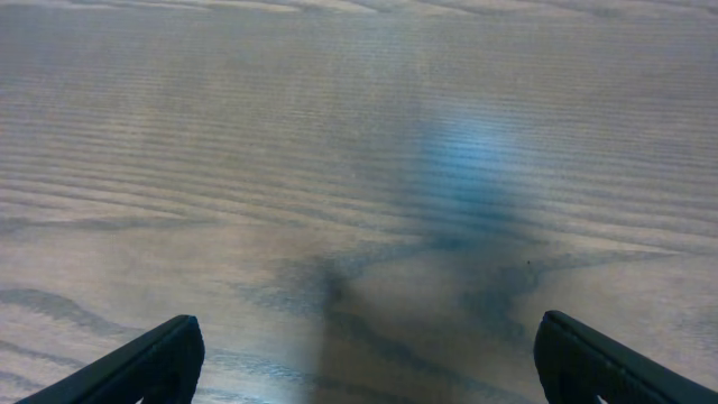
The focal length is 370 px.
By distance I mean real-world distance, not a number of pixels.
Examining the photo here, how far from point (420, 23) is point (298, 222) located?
6.96 inches

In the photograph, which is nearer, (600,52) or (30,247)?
(30,247)

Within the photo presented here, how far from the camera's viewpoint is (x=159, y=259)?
0.667ft

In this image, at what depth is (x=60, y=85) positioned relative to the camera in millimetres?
267

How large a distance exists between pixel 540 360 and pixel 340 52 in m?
0.24

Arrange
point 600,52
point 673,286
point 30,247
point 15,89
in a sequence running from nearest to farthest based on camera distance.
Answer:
point 673,286 → point 30,247 → point 600,52 → point 15,89

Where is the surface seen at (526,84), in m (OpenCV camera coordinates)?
(0.109, -0.078, 0.239)

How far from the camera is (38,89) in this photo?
0.27m

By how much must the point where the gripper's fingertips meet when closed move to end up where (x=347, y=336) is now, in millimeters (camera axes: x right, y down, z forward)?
(-6, 32, 85)

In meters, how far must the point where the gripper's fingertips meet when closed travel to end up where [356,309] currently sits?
0.09

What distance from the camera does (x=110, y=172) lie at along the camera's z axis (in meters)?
0.23

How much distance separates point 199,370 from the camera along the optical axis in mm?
98

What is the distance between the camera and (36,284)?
7.95 inches

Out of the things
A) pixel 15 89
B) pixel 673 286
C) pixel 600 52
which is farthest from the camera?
pixel 15 89

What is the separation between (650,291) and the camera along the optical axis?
0.18m

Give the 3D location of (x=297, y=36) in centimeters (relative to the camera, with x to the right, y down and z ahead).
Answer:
(-4.8, -12.5, 27.3)

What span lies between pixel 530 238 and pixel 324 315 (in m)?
0.12

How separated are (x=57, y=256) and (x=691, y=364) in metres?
0.33

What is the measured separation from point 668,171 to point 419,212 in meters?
0.14

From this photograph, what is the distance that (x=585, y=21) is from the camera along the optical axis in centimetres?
26.0

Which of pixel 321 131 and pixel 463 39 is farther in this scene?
pixel 463 39

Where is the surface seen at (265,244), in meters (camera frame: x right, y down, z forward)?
(-0.054, 0.023, 0.203)

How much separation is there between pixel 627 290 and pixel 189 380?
19.7 cm

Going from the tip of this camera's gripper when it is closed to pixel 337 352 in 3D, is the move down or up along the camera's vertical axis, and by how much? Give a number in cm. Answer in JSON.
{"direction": "down", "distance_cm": 3.9}

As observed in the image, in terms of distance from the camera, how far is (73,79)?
27.0 cm

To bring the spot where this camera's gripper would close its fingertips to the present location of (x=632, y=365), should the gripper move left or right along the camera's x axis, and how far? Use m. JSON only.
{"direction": "right", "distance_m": 0.052}
